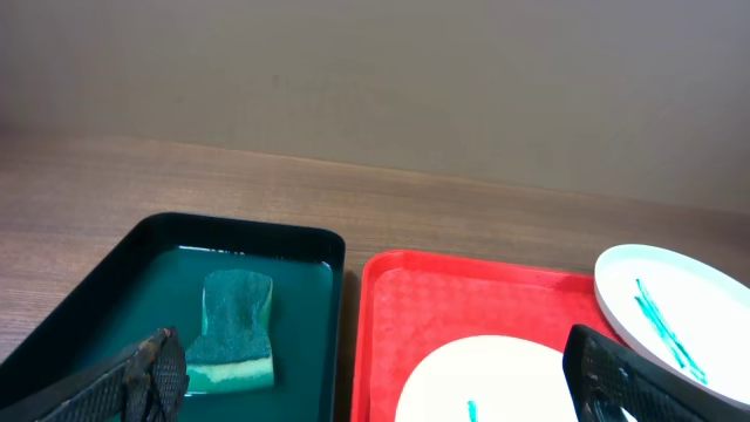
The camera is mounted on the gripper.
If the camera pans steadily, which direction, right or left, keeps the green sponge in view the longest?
left
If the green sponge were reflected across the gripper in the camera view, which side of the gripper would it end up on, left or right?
right
